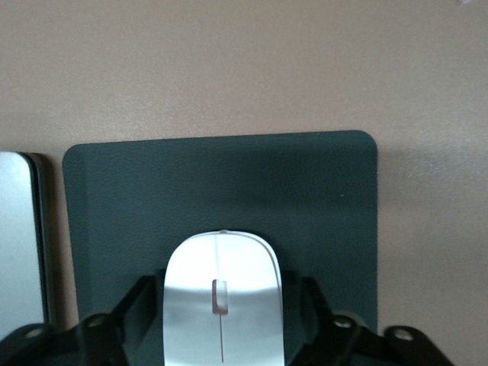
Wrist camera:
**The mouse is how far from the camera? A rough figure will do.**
approx. 5 inches

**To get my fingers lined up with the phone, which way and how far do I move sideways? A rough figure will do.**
left by 4 inches

